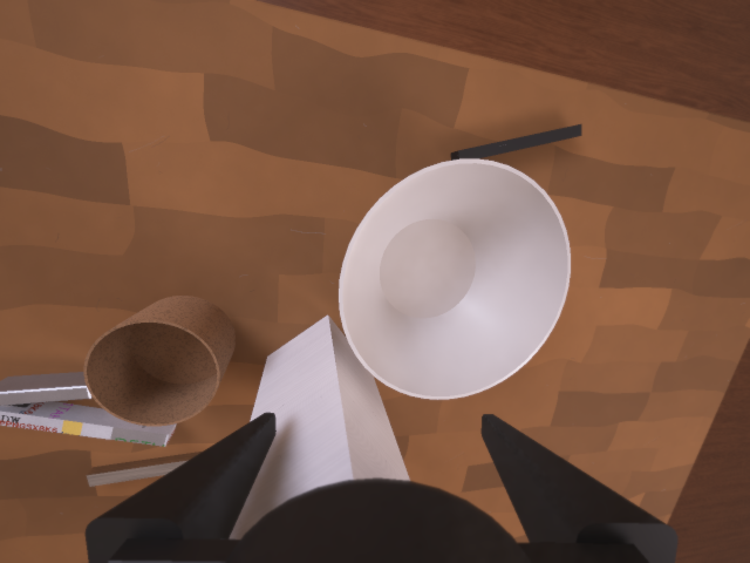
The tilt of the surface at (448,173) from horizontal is 68°.
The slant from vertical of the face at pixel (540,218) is 22°.
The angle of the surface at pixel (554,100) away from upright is 90°.
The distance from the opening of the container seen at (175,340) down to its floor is 4 cm.
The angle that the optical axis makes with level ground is 71°.
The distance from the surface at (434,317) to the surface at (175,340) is 19 cm.
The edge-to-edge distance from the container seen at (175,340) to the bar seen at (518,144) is 20 cm.
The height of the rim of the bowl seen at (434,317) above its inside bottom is 5 cm.
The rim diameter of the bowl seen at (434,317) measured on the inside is 14 cm.
